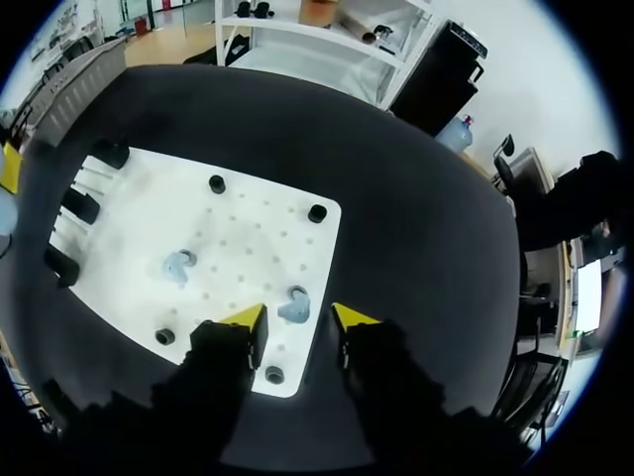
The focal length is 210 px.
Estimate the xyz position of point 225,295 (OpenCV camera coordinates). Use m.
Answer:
(-0.055, 0.044, 0.133)

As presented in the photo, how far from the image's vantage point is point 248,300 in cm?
13.5

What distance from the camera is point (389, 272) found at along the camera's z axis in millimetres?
168

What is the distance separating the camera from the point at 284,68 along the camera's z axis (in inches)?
45.49

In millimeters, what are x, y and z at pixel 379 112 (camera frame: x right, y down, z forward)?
(102, -163, 241)

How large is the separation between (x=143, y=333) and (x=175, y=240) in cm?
8.0

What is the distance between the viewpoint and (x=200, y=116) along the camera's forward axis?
0.18 m

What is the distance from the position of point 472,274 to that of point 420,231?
9.9cm

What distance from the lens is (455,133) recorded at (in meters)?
1.06

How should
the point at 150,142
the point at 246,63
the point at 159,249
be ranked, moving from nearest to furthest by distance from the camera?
the point at 159,249 → the point at 150,142 → the point at 246,63

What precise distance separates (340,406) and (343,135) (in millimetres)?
259

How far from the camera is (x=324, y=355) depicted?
0.446 ft

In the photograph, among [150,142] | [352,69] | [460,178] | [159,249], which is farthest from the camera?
[352,69]

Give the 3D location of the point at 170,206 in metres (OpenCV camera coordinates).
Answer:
(-0.108, -0.020, 0.143)

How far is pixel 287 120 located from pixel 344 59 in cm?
163.7

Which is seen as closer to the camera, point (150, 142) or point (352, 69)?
point (150, 142)

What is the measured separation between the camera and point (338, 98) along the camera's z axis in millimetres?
232

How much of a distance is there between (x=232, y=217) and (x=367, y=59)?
174.2 cm

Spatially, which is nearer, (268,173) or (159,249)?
(159,249)

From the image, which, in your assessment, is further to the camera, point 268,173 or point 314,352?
point 268,173

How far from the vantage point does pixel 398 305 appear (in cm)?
15.9

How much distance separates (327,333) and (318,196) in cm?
10.9

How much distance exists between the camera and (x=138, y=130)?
16.2 cm
